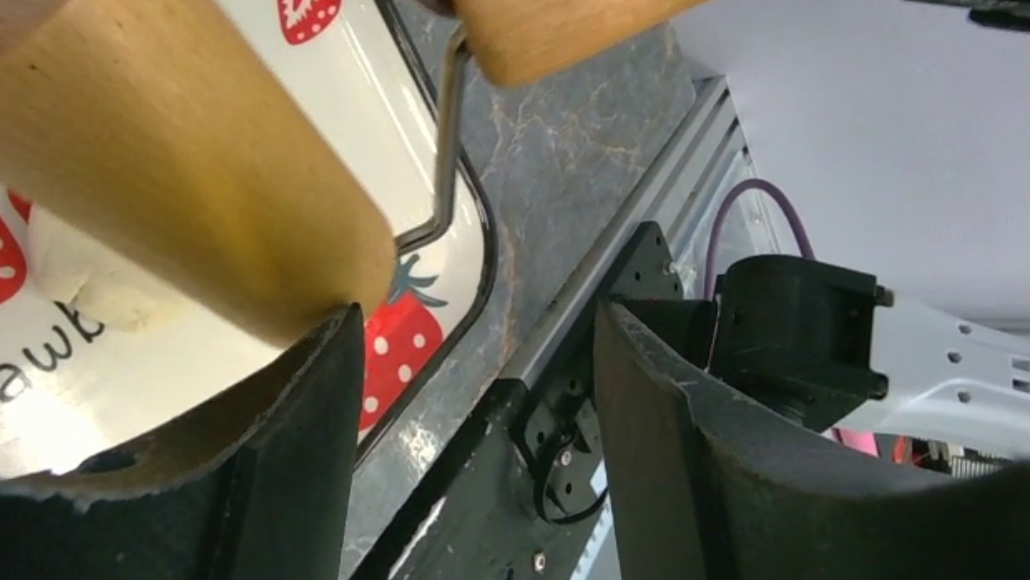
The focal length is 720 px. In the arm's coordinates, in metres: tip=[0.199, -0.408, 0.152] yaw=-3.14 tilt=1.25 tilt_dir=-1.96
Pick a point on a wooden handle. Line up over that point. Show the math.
Wooden handle: pixel (55, 52)
Going straight down, the gripper lands at: (167, 340)
Error right in the picture ≈ -0.087 m
Error up in the picture ≈ 0.025 m
Picture right, in the arm's axes = (cos(yaw), sin(yaw)) = (cos(-3.14), sin(-3.14)) = (-1.000, -0.002)
Picture up, in the arm's axes = (-sin(yaw), cos(yaw)) = (0.002, -1.000)
Move = error right × picture right + error up × picture up = -0.087 × (-1.000, -0.002) + 0.025 × (0.002, -1.000) = (0.087, -0.025) m
New position = tip + move = (0.199, -0.408) + (0.087, -0.025) = (0.286, -0.433) m
Length of the move = √(0.087² + (-0.025)²) = 0.091 m
Lined up before the move (within 0.02 m)? 0.091 ≥ 0.02, so no
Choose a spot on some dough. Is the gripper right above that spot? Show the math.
Dough: pixel (83, 273)
Going straight down, the gripper lands at: (167, 340)
Error right in the picture ≈ -0.034 m
Error up in the picture ≈ 0.017 m
Picture right, in the arm's axes = (cos(yaw), sin(yaw)) = (cos(-3.14), sin(-3.14)) = (-1.000, -0.002)
Picture up, in the arm's axes = (-sin(yaw), cos(yaw)) = (0.002, -1.000)
Move = error right × picture right + error up × picture up = -0.034 × (-1.000, -0.002) + 0.017 × (0.002, -1.000) = (0.034, -0.017) m
New position = tip + move = (0.199, -0.408) + (0.034, -0.017) = (0.233, -0.425) m
Length of the move = √(0.034² + (-0.017)²) = 0.038 m
Lined up (within 0.02 m)? 0.038 ≥ 0.02, so no
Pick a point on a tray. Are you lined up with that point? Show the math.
Tray: pixel (10, 388)
Going straight down, the gripper lands at: (167, 340)
Error right in the picture ≈ -0.044 m
Error up in the picture ≈ -0.015 m
Picture right, in the arm's axes = (cos(yaw), sin(yaw)) = (cos(-3.14), sin(-3.14)) = (-1.000, -0.002)
Picture up, in the arm's axes = (-sin(yaw), cos(yaw)) = (0.002, -1.000)
Move = error right × picture right + error up × picture up = -0.044 × (-1.000, -0.002) + (-0.015) × (0.002, -1.000) = (0.044, 0.015) m
New position = tip + move = (0.199, -0.408) + (0.044, 0.015) = (0.243, -0.393) m
Length of the move = √(0.044² + 0.015²) = 0.046 m
Lined up (within 0.02 m)? 0.046 ≥ 0.02, so no
